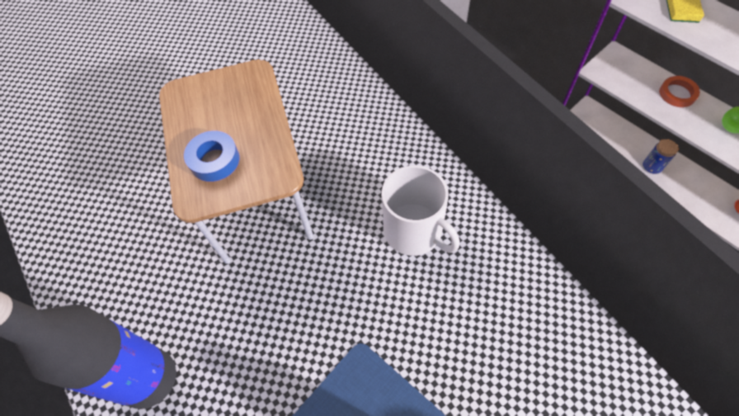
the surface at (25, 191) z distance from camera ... 80 cm
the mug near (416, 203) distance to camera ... 75 cm
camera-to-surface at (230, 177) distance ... 60 cm
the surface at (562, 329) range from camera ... 65 cm
